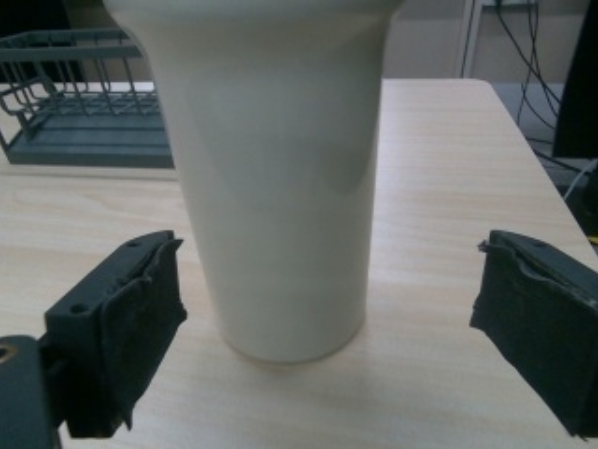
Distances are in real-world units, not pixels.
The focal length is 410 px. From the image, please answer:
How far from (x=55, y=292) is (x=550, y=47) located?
5.504 ft

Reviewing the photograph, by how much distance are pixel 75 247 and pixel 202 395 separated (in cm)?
15.4

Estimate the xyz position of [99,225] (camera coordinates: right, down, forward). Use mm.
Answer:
(-144, 1, 289)

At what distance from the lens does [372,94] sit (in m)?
0.130

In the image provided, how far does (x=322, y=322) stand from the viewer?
0.174 meters

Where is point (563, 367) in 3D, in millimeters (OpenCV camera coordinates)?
(48, 26, 74)

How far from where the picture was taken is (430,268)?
9.24 inches

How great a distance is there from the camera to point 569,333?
7.2 cm

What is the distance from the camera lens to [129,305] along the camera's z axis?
0.074m

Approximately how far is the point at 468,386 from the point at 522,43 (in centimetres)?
161.2

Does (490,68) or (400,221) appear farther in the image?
(490,68)

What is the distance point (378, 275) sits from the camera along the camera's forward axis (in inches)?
9.10

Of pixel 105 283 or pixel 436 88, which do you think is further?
pixel 436 88

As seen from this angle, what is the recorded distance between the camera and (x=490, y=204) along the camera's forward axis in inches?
11.32

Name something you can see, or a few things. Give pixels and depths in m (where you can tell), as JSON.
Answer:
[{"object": "tumbler", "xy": [275, 176]}, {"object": "basket", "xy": [66, 103], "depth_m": 0.433}]

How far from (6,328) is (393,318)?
201 millimetres

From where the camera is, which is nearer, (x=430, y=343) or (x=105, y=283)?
(x=105, y=283)

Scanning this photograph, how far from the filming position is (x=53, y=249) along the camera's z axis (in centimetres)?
26.7
